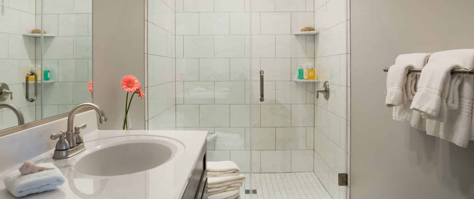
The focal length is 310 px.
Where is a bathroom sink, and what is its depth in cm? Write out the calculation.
Pixel: (125, 157)
Opposite edges: (75, 164), (177, 148)
Apparent size = √((177 − 75)² + (164 − 148)²) = 103 px
True size ≈ 37.9 cm
Depth = focal length × true size ÷ apparent size = 310 × 37.9 ÷ 103 = 114.1 cm
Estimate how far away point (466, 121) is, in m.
1.056
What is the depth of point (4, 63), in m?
0.910
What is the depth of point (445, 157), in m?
1.249
